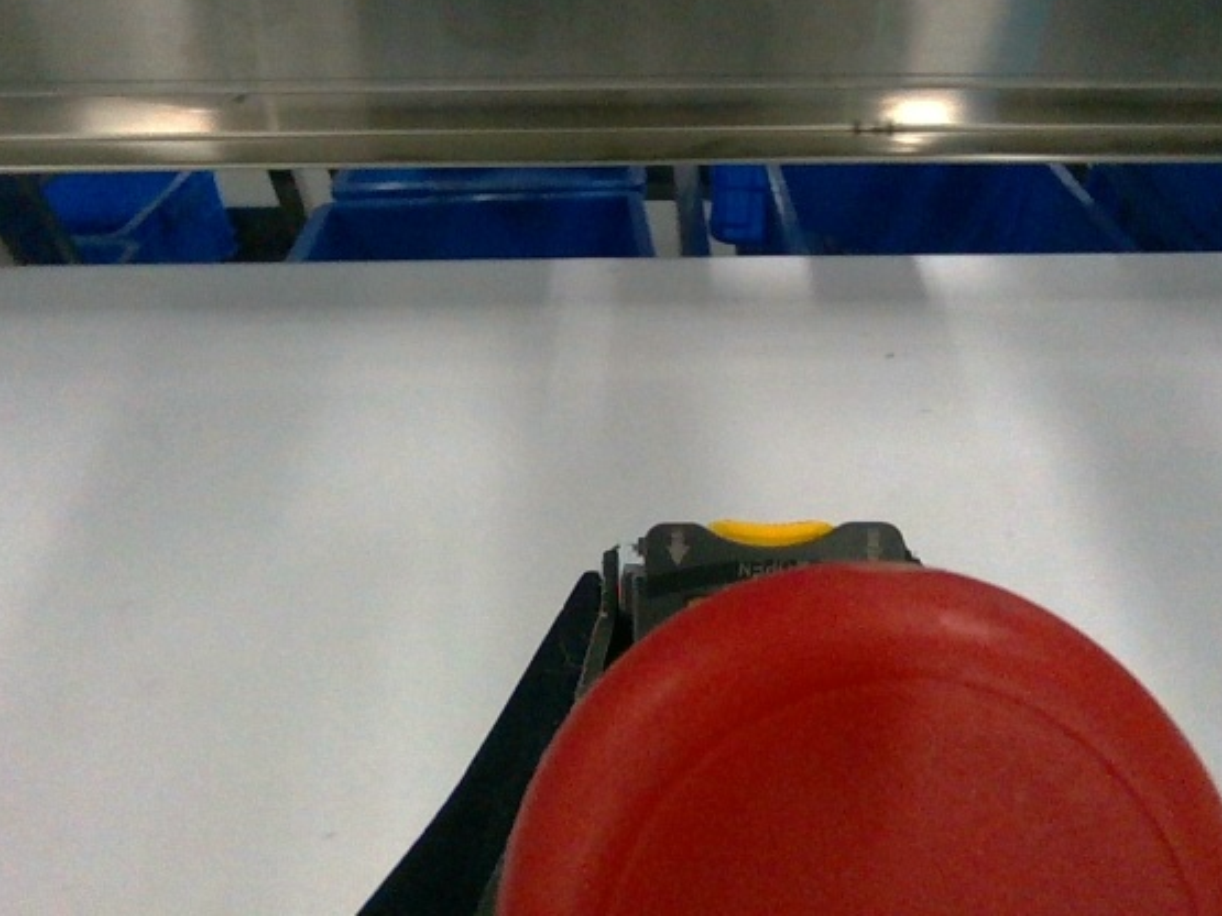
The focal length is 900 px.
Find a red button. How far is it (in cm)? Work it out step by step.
Pixel: (879, 751)
Edge pixels: (553, 740), (1185, 740)
Apparent size = 1185 − 553 = 632 px
True size ≈ 4.6 cm
Depth = focal length × true size / apparent size = 900 × 4.6 / 632 = 6.6 cm
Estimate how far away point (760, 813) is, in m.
0.06
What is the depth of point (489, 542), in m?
0.34
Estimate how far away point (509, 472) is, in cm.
36.1
